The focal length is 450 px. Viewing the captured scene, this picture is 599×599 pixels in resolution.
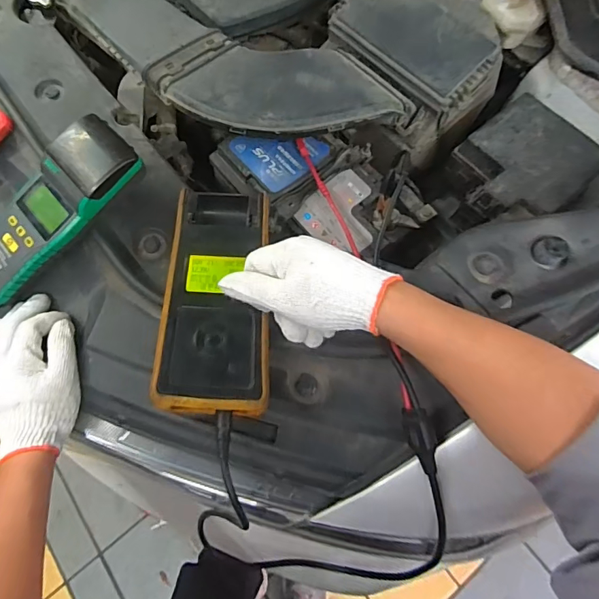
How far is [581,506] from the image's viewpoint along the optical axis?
0.361 metres

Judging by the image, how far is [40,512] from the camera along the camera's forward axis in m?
0.392

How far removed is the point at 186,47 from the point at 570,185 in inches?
21.24

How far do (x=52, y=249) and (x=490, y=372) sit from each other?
1.404 feet

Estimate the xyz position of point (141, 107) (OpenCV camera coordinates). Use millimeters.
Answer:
(-229, -279, 586)

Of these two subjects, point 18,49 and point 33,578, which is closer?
point 33,578

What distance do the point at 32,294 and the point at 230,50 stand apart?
415 millimetres

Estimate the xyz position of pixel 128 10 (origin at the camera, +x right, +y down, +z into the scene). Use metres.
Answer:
(-0.281, -0.477, 0.637)

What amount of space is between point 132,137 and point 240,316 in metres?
0.307

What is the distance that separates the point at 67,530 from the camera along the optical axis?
1.328 m

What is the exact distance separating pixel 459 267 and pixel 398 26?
1.186 feet

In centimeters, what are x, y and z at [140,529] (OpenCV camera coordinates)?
(-46.9, 63.3, 135.8)

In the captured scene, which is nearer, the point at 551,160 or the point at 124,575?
the point at 551,160

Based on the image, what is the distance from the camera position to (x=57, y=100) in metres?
0.559

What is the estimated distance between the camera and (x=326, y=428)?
45.8cm

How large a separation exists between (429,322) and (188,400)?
0.201m

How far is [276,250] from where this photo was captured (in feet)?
1.322

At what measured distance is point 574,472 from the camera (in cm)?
36.1

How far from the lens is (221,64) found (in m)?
0.558

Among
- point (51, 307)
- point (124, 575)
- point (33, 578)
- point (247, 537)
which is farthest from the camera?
point (124, 575)

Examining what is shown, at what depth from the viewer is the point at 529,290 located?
1.546ft

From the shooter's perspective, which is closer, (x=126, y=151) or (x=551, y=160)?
(x=126, y=151)

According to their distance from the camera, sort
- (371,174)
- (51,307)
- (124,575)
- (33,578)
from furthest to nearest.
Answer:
(124,575) → (371,174) → (51,307) → (33,578)
